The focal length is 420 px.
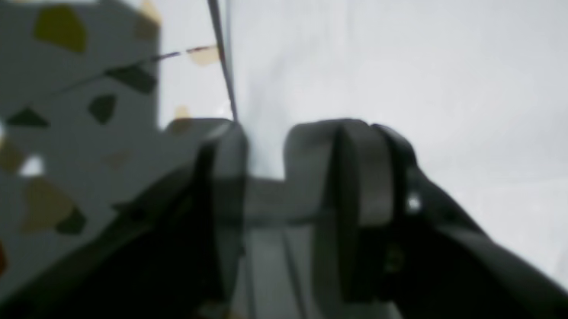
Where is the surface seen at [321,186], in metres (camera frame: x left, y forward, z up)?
(-0.010, 0.114, -0.008)

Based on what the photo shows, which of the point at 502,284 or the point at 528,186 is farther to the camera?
the point at 528,186

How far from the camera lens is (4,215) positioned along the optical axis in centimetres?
12.0

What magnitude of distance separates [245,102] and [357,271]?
56 millimetres

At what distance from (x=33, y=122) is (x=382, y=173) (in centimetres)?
9.5

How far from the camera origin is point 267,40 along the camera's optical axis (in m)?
0.12

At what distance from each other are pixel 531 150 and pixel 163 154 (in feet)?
0.37

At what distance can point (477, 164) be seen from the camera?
0.420ft

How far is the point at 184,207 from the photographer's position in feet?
0.29

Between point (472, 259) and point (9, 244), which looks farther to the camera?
point (9, 244)

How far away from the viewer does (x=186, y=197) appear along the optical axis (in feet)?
0.30

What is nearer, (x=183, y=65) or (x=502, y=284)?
(x=502, y=284)

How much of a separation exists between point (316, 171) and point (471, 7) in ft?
0.22

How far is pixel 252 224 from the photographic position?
0.12 meters

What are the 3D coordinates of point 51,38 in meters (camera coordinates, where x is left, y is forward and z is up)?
(0.061, 0.115, 0.032)

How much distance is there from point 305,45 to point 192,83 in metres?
0.03

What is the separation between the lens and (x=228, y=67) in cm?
11.8

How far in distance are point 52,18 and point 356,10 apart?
8.2 centimetres

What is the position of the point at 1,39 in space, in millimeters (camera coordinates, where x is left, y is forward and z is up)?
(74, 114, 31)

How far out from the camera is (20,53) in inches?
4.51

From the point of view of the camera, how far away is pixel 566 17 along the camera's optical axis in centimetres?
12.2
